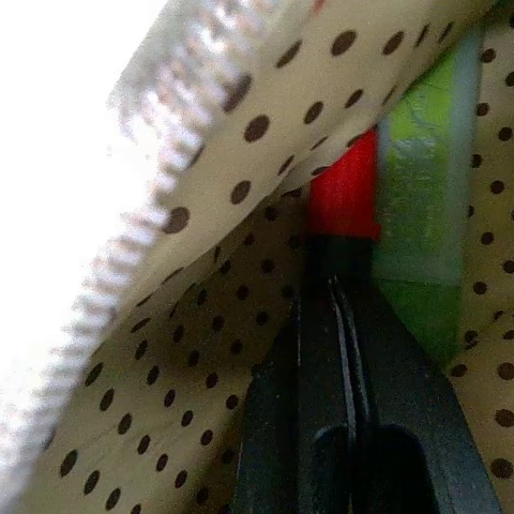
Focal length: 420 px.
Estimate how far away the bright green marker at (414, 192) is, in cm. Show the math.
True size ~ 2.0 cm
Edges: (378, 189), (466, 197)
Size in the image = sqrt((466 - 378)**2 + (197 - 189)**2) = 88 px
Distance from the camera = focal length * true size / size in the image = 420 * 2.0 / 88 = 9.5 cm
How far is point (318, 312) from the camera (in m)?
0.077
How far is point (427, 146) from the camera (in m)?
0.093
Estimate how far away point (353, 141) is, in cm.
8.8
